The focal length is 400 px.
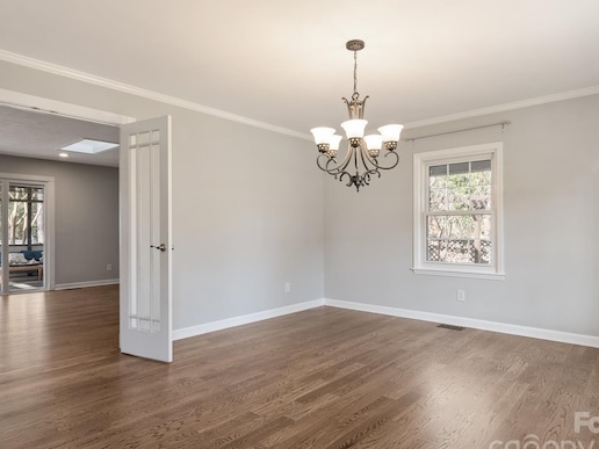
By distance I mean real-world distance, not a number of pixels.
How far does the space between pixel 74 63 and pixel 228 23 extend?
1.55 metres

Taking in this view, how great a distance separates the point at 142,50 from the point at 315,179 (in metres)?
3.23

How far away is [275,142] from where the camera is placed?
542 centimetres

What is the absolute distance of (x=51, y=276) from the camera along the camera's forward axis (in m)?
8.11

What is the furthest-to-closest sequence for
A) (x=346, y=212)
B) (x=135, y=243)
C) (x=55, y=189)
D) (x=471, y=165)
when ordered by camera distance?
(x=55, y=189)
(x=346, y=212)
(x=471, y=165)
(x=135, y=243)

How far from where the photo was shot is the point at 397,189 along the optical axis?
5218 millimetres

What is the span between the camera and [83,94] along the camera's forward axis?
3.72m

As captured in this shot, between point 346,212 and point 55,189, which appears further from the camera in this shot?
point 55,189

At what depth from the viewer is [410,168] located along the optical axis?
5094 mm

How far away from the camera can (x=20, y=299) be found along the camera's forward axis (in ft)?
23.0

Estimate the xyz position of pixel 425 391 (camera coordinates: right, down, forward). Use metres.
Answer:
(0.91, 1.20, 2.78)

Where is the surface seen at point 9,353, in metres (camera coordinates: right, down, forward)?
(-2.76, 1.23, 3.94)

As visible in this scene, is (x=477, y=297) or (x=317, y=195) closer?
(x=477, y=297)

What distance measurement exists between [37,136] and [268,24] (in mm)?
5092

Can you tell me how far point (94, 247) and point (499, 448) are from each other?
869 centimetres

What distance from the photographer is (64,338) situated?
449 centimetres

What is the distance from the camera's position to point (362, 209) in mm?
5609

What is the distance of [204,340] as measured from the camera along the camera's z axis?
4242 mm

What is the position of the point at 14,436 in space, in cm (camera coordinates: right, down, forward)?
(-160, 120, 232)

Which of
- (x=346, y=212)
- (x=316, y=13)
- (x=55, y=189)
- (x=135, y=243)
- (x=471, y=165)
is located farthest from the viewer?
(x=55, y=189)

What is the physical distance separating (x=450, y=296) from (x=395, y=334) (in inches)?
38.0

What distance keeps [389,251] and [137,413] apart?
3.64 metres

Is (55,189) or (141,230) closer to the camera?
(141,230)
